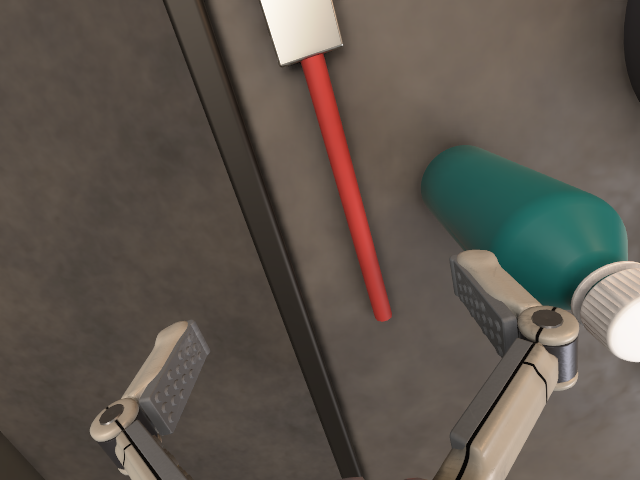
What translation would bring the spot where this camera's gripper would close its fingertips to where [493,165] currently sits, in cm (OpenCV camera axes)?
(10.0, -6.6, 7.7)

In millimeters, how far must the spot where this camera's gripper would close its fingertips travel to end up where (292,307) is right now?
196

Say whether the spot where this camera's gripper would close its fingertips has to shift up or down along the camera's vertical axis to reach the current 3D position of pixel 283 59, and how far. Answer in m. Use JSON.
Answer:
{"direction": "up", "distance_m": 0.143}

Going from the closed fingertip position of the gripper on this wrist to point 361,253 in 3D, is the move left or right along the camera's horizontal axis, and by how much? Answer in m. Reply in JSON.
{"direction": "right", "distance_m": 0.033}

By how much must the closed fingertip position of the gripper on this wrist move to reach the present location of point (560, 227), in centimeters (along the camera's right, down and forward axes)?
(9.7, -2.8, 1.6)

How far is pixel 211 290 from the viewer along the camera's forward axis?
1.164 m

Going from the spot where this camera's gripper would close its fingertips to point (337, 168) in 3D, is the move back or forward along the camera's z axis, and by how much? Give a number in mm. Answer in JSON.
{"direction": "forward", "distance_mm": 133}

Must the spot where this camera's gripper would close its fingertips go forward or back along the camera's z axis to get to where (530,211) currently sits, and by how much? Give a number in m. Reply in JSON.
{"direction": "forward", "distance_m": 0.024}

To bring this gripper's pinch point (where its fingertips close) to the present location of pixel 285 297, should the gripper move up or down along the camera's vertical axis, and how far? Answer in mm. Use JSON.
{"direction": "down", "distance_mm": 28}

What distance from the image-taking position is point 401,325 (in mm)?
337

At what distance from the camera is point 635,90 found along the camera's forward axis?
25.0cm

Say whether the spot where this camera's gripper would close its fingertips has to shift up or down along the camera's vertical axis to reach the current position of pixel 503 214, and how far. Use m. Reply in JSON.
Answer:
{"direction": "up", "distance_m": 0.035}

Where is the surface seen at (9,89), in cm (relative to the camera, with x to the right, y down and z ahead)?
(-80.5, -39.0, 91.3)

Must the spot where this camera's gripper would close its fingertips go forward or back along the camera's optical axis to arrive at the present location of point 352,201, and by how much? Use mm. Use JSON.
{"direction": "forward", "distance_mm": 143}

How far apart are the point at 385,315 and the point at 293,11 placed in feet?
0.795

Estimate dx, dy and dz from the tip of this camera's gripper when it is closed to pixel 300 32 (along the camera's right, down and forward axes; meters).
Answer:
(-0.013, -0.157, 0.100)

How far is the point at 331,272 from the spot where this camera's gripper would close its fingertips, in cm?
18.6

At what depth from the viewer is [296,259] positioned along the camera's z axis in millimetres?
309
